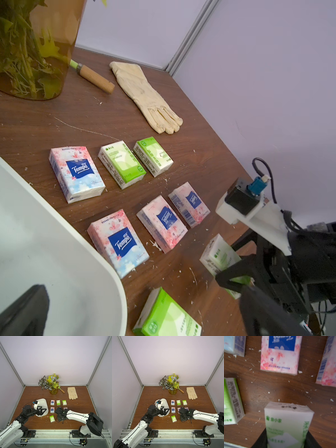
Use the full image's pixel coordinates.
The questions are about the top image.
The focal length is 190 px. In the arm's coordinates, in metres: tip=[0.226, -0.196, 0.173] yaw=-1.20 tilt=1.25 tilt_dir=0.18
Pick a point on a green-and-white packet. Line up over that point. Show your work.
Green-and-white packet: at (219, 256)
Going straight down, the gripper lands at: (73, 327)
Offset right in the image ≈ 0.179 m
Offset up in the image ≈ 0.086 m
Image right, in the arm's axes = (cos(yaw), sin(yaw)) = (cos(-1.20), sin(-1.20)) = (0.362, -0.932)
Image up, in the arm's axes = (-sin(yaw), cos(yaw)) = (0.932, 0.362)
Move = offset right × image right + offset up × image up = 0.179 × (0.362, -0.932) + 0.086 × (0.932, 0.362) = (0.145, -0.136) m
Target = tip + move = (0.226, -0.196) + (0.145, -0.136) = (0.371, -0.332) m
Length of the move = √(0.145² + (-0.136)²) = 0.199 m
Lined up before moving (within 0.02 m)? 0.199 ≥ 0.02, so no
